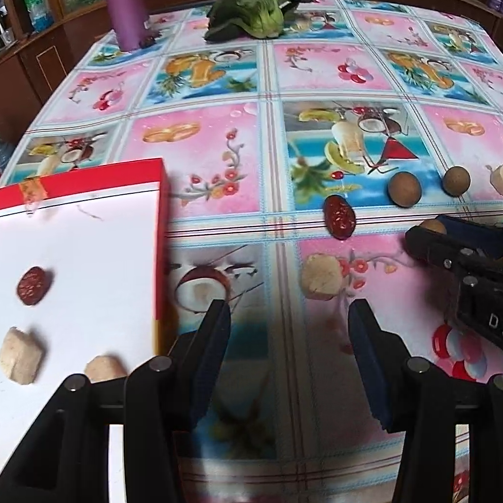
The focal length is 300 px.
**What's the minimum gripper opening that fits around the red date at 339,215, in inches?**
0.8 in

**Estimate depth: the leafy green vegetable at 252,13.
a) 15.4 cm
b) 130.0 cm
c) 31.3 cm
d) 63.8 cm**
c

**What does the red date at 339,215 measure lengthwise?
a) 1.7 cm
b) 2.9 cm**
b

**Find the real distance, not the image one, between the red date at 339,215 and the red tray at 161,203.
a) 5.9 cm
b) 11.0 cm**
b

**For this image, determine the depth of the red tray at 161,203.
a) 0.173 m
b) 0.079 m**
a

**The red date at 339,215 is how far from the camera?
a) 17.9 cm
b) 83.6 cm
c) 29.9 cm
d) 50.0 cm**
a

